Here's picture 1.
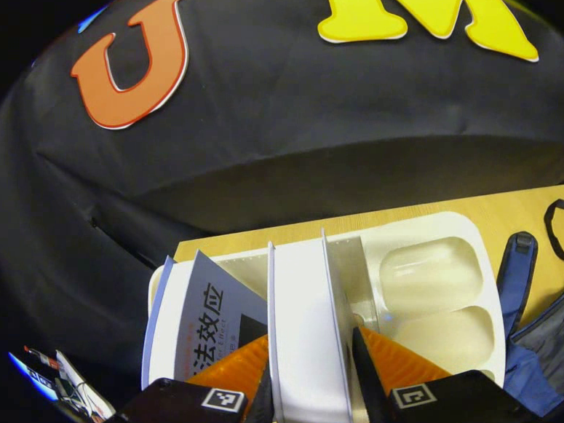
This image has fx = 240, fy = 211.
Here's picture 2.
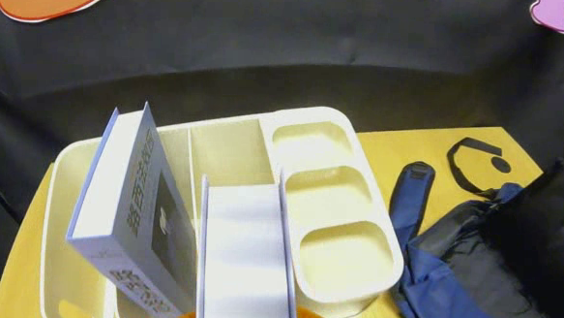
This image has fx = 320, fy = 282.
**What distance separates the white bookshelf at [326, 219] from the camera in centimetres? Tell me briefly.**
Close to 27.4 centimetres.

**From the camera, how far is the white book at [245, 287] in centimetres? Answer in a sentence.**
The camera is 11.6 centimetres from the white book at [245, 287].

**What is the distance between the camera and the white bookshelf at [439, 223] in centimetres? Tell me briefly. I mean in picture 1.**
15.2 centimetres.

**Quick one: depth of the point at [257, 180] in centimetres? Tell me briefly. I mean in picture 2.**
39.4 centimetres from the camera.

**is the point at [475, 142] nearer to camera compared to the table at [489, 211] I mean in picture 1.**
yep

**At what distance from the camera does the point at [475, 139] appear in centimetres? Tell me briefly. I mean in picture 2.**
Maybe 59.2 centimetres.

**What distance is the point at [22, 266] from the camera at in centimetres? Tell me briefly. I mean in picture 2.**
32.5 centimetres, roughly.

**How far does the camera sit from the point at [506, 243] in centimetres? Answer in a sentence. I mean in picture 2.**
The camera is 38.0 centimetres from the point at [506, 243].

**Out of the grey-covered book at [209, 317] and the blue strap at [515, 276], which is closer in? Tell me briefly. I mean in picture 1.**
The grey-covered book, by the look of it.

